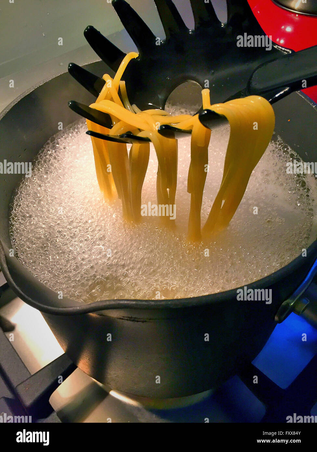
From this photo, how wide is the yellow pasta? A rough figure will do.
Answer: That'd be about 8 centimetres.
